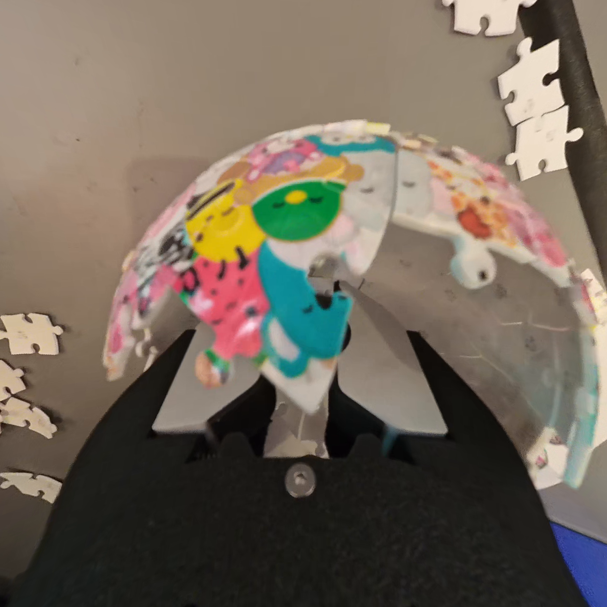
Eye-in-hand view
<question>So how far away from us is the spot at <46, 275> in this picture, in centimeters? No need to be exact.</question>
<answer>About 15 cm.</answer>
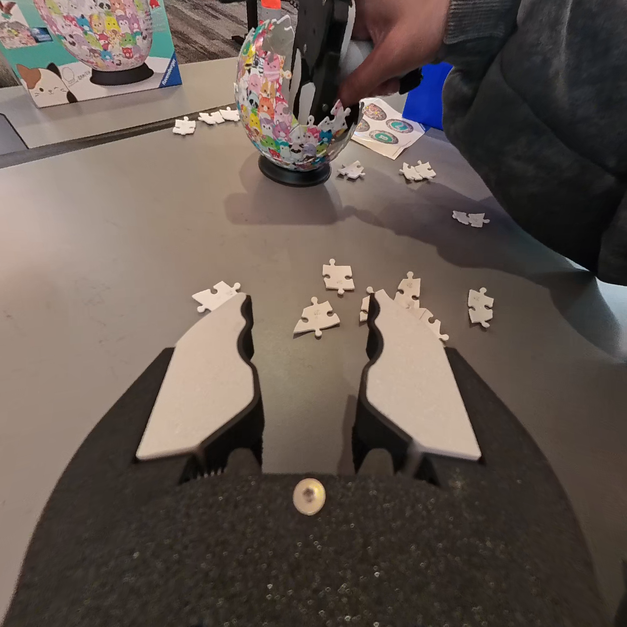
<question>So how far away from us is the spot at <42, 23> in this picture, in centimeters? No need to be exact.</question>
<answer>About 29 cm.</answer>
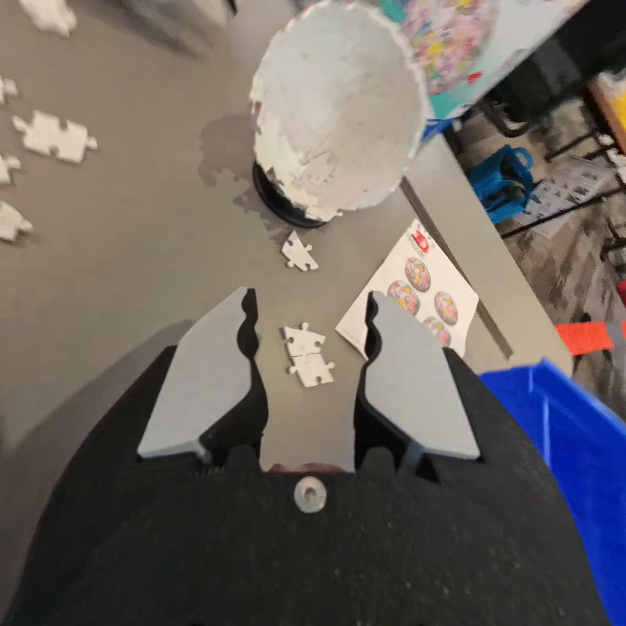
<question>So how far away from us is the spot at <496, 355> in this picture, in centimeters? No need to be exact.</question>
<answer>About 36 cm.</answer>
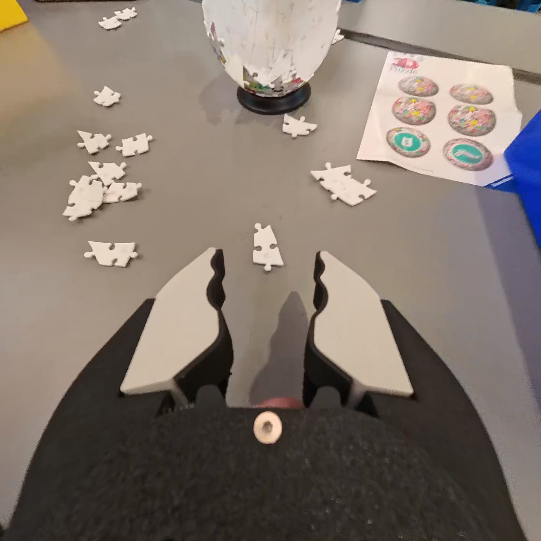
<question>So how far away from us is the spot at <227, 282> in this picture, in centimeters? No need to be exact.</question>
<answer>About 18 cm.</answer>
